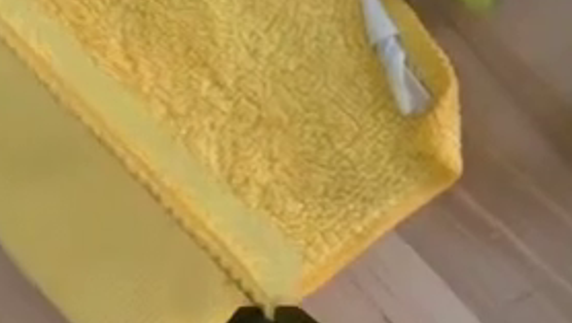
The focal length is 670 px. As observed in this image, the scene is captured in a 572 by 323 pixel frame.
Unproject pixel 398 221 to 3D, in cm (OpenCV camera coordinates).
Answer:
(3.1, 1.7, 19.0)

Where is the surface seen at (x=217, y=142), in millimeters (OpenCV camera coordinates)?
(-21, -5, 195)

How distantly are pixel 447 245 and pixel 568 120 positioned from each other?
0.044 metres

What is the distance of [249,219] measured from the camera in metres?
0.195

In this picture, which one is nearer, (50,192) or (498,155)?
(498,155)

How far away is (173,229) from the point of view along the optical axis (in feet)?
0.667

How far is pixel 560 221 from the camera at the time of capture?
18.3cm

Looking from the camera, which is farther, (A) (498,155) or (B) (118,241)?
(B) (118,241)

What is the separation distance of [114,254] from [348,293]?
7.6cm

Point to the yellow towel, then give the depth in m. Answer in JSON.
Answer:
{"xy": [138, 33], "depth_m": 0.197}

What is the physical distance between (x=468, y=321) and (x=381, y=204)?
4.2 centimetres

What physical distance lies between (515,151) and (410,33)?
0.041 meters

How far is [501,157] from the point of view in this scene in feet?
0.602

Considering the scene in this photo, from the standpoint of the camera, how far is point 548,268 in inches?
7.29

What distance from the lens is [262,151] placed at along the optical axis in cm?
19.3

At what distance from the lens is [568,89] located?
0.583ft

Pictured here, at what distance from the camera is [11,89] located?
0.211 metres
